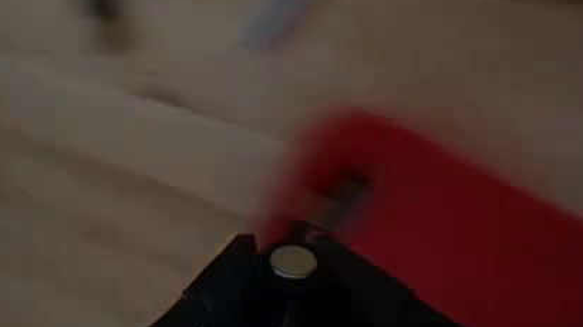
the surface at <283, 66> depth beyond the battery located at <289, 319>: 0.133 m.
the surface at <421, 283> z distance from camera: 0.231 m.
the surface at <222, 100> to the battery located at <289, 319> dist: 0.158 m.
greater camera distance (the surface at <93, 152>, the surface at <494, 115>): The surface at <93, 152>.
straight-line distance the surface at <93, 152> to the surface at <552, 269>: 0.235 m.
